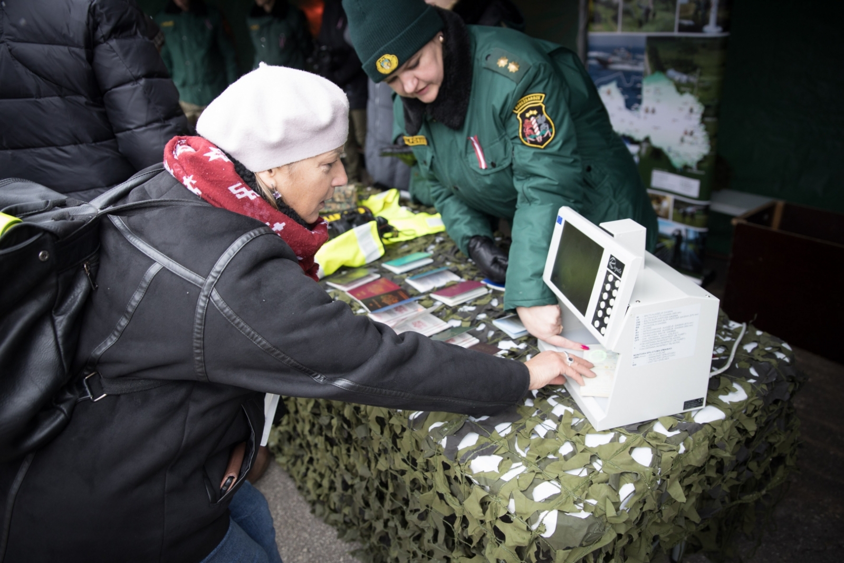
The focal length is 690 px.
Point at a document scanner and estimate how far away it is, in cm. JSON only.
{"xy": [630, 322], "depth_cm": 108.4}
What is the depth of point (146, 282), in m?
0.87
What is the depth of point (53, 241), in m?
0.84
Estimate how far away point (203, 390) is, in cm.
94.5
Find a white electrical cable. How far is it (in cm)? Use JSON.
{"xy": [732, 352], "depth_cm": 130.5}
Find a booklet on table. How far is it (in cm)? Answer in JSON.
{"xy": [379, 294], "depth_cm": 162.2}
